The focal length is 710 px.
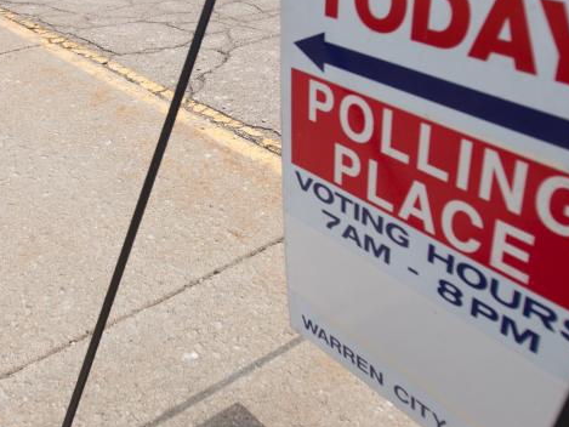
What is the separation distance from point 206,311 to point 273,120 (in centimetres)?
171

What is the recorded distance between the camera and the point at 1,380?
2.30 meters

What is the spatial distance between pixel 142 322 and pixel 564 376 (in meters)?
1.52

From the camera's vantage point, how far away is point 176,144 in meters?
3.74

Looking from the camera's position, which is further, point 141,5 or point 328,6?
point 141,5

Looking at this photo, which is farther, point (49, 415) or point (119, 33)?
point (119, 33)

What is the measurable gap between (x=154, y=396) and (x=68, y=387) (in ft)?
0.91

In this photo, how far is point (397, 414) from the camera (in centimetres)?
230

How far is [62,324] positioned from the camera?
2.54 m

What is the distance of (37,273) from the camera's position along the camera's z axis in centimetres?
277

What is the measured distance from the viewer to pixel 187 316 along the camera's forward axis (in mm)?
2605

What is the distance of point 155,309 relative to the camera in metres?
2.62

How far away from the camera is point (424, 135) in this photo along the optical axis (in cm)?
150

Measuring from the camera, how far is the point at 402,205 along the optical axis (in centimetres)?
162

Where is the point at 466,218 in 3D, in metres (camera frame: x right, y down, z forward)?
(0.36, 0.00, 1.50)

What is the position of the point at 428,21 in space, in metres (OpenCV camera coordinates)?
(0.27, -0.38, 1.39)

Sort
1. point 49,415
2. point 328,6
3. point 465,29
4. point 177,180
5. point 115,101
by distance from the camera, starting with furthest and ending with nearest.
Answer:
1. point 115,101
2. point 177,180
3. point 49,415
4. point 328,6
5. point 465,29

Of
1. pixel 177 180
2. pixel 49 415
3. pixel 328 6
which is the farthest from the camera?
pixel 177 180

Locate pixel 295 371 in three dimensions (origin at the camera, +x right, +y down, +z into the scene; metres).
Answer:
(0.02, 0.50, 2.42)

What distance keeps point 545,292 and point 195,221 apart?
6.29ft

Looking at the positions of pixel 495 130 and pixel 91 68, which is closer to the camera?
pixel 495 130

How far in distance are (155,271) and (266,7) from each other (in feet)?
13.1

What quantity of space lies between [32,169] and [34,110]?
79cm
